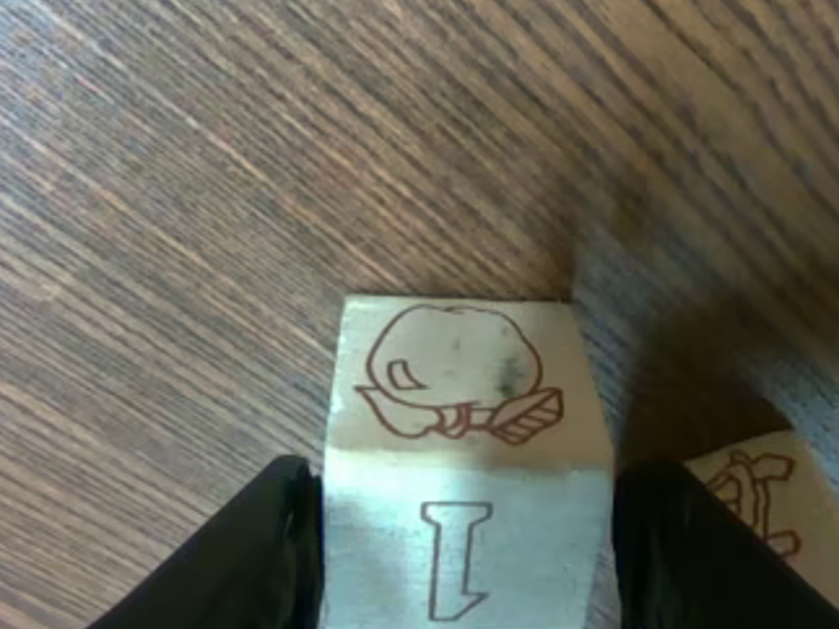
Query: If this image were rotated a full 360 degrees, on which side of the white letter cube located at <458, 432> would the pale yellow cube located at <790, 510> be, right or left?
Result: right
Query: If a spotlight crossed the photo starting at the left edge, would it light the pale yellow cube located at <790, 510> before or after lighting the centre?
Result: after
